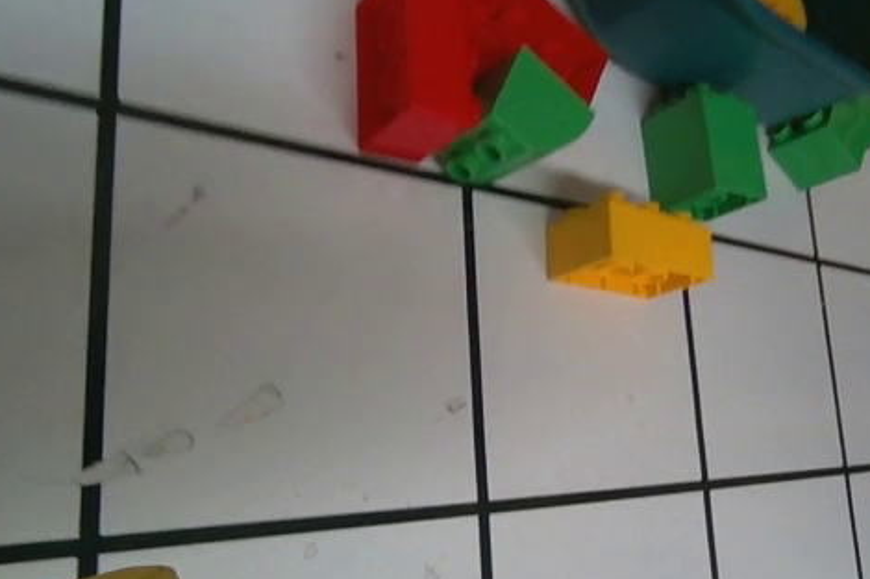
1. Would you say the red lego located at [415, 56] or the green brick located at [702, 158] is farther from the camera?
the green brick
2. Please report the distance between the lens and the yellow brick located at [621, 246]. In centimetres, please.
22.6 centimetres
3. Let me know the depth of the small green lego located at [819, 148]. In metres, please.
0.330 metres
